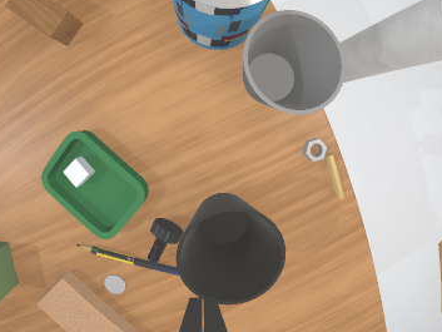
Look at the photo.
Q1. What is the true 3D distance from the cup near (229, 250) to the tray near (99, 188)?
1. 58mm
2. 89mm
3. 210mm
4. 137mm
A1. 4.

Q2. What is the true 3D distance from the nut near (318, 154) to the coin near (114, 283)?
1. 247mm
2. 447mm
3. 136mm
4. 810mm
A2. 1.

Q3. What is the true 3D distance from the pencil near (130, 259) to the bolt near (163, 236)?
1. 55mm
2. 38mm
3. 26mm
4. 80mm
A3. 1.

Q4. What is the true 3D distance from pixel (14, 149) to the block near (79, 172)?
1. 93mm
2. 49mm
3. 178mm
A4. 1.

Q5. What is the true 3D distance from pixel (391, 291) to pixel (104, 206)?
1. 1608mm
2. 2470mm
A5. 1.

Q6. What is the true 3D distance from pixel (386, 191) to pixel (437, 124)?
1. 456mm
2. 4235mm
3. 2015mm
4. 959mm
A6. 1.

